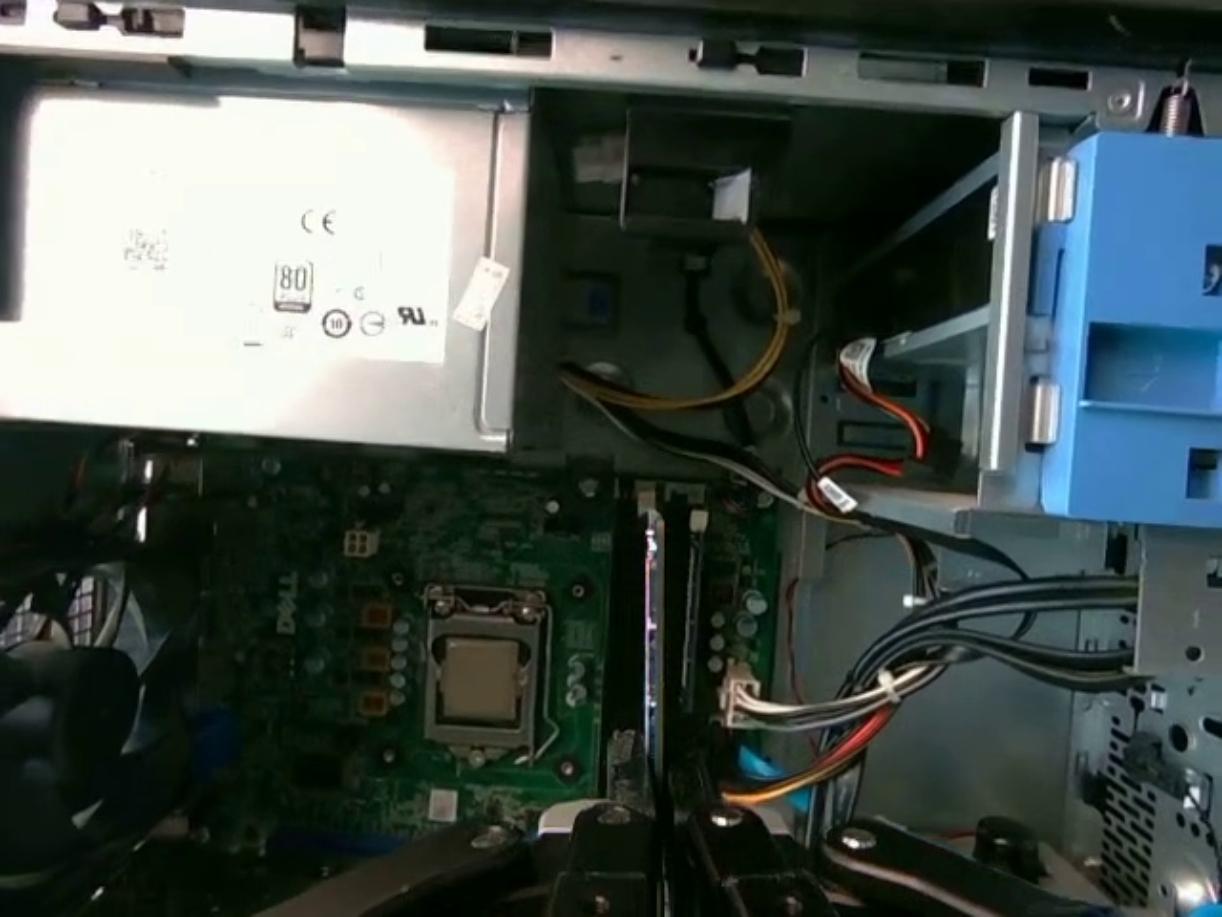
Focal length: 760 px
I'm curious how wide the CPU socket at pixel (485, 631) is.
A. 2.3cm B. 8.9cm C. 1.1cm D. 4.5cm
D
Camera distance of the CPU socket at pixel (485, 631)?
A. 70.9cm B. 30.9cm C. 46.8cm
B
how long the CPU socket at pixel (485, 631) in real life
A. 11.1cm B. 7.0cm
B
